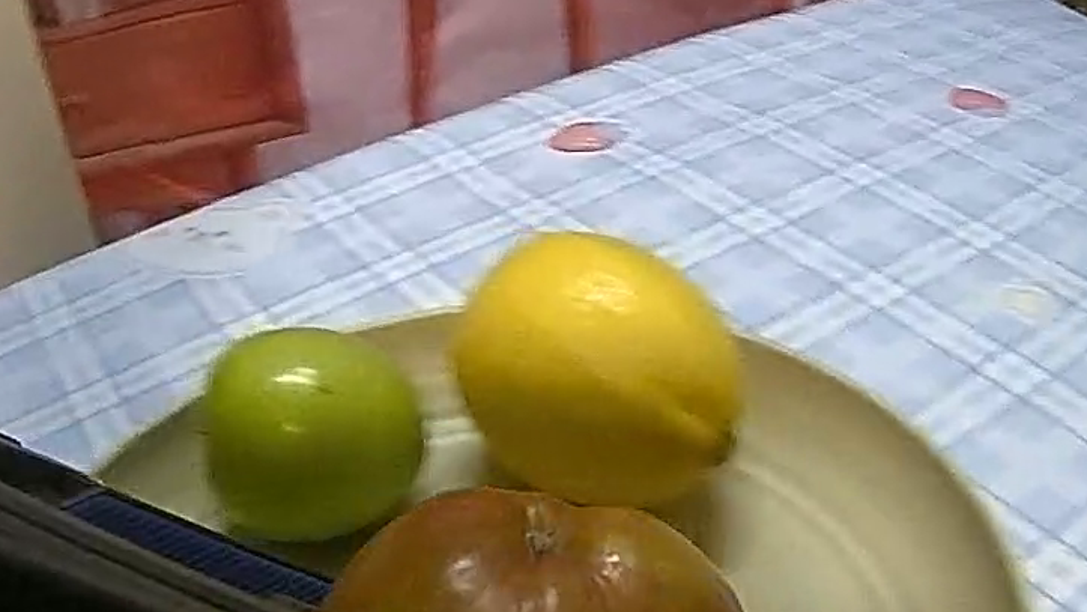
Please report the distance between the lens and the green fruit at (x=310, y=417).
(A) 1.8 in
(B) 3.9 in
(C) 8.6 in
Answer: C
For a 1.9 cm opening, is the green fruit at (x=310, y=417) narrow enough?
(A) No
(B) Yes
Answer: A
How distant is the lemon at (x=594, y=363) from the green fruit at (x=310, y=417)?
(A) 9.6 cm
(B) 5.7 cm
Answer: B
